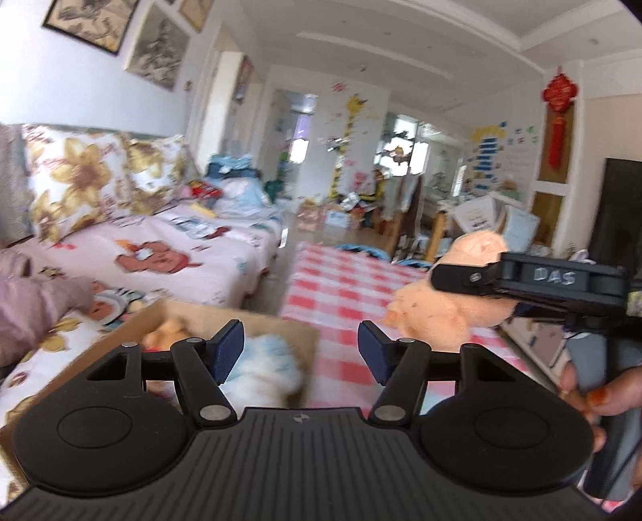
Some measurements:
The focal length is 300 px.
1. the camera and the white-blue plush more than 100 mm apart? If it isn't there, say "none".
Yes
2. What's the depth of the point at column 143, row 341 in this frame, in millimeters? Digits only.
288
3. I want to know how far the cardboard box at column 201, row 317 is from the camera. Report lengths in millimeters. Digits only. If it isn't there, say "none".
341
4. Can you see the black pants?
No
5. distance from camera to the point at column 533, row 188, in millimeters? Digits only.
1838
